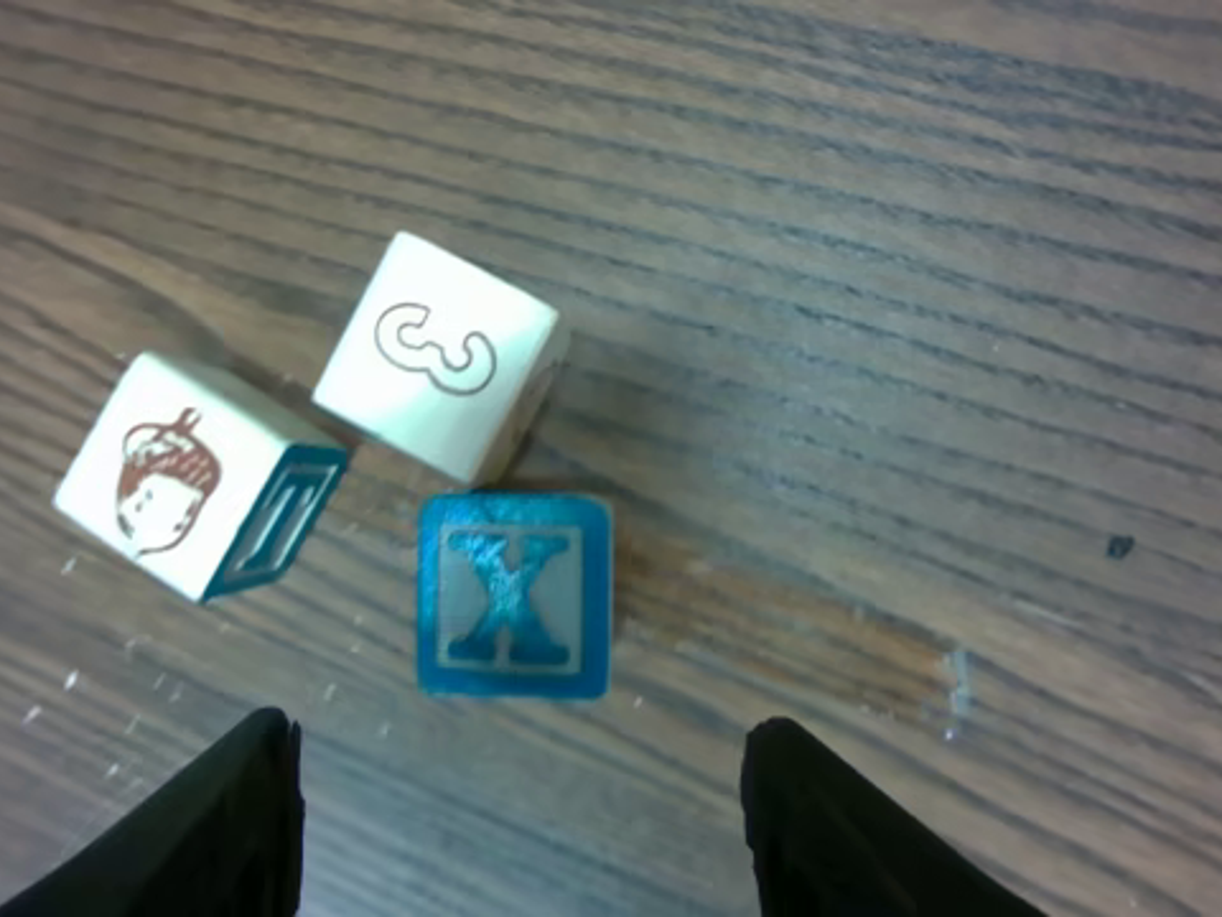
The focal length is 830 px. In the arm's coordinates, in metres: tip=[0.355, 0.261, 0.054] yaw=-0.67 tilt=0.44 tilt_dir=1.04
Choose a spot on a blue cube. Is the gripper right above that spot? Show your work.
Blue cube: pixel (512, 622)
Where the gripper would land: (555, 689)
Gap right in the image ≈ -0.007 m
Gap up in the image ≈ 0.010 m
Image right, in the arm's axes = (cos(yaw), sin(yaw)) = (cos(-0.67), sin(-0.67)) = (0.784, -0.621)
Image up, in the arm's axes = (-sin(yaw), cos(yaw)) = (0.621, 0.784)
Move = gap right × image right + gap up × image up = -0.007 × (0.784, -0.621) + 0.010 × (0.621, 0.784) = (0.001, 0.012) m
New position = tip + move = (0.355, 0.261) + (0.001, 0.012) = (0.356, 0.273) m
Distance to move = √(0.001² + 0.012²) = 0.012 m
Lined up (within 0.02 m)? 0.012 < 0.02, so yes
